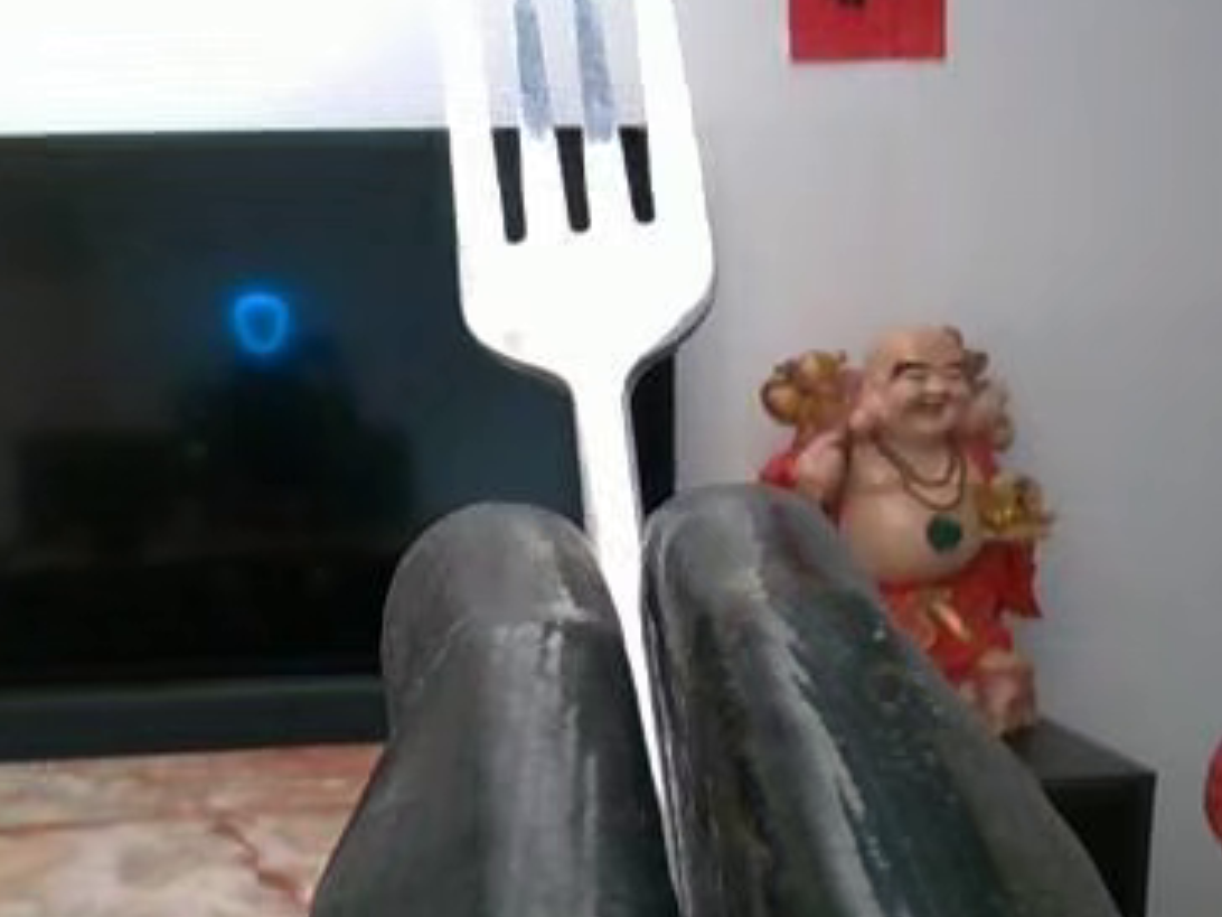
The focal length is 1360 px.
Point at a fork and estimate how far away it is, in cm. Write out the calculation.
Pixel: (579, 303)
Edges: (474, 333), (701, 315)
Size in pixels = √((701 - 474)² + (333 - 315)²) = 228 px
Physical size ≈ 1.9 cm
Depth = focal length · physical size / size in pixels = 1360 · 1.9 / 228 = 11.3 cm
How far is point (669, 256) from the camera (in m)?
0.118
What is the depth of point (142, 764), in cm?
91.9
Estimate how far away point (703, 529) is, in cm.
9.2
